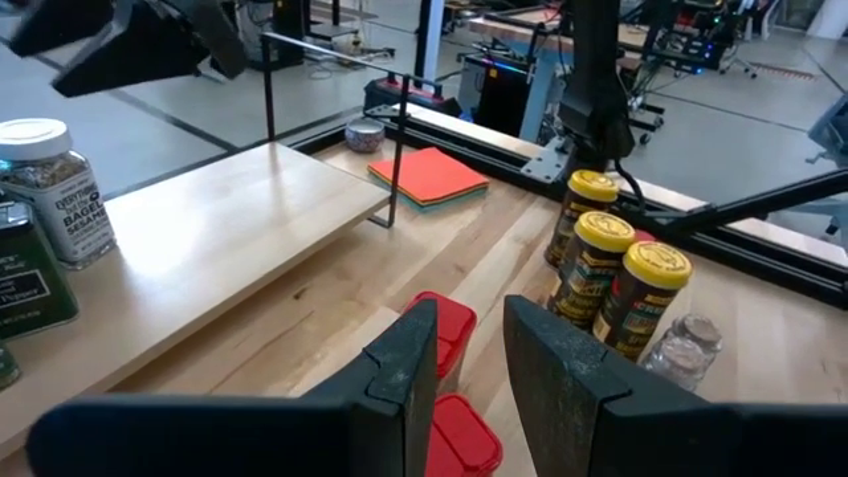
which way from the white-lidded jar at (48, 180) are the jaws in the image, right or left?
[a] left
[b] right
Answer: b
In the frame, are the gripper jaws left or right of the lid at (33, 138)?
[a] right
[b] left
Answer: a
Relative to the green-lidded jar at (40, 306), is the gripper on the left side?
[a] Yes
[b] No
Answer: b
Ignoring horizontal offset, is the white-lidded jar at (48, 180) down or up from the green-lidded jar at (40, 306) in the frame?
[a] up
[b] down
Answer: a
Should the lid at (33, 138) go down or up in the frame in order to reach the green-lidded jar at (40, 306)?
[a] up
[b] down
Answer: b
